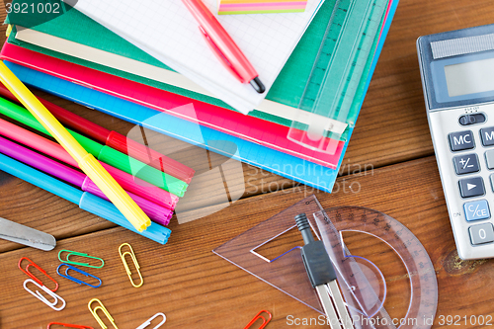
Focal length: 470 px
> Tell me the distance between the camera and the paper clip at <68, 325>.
26.5 cm
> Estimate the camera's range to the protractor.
27.1 cm
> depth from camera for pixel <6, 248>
27.3 cm
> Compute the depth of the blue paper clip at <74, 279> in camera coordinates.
26.9 cm
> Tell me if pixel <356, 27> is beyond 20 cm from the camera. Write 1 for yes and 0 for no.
1
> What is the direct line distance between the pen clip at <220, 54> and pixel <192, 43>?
1.7 cm
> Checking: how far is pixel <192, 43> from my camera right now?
24.1 cm
